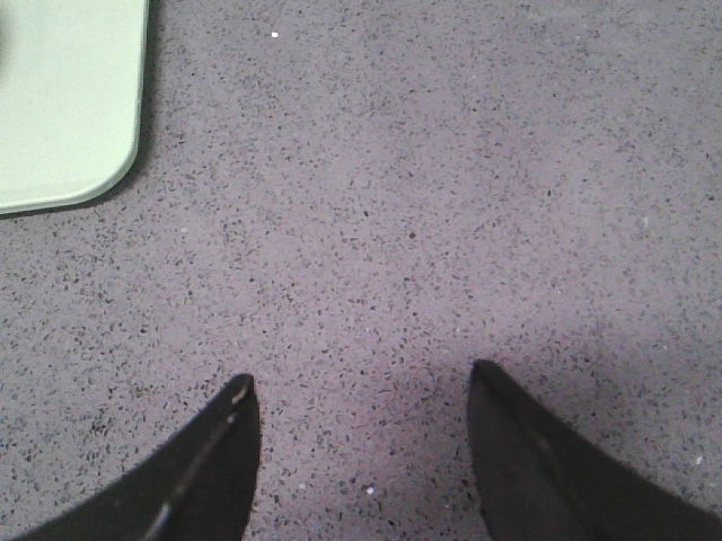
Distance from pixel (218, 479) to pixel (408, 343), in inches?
6.8
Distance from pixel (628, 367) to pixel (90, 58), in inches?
13.6
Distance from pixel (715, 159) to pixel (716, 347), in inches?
4.0
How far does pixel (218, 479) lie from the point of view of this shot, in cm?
8.5
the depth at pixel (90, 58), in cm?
34.6
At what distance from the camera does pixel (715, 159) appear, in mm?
285
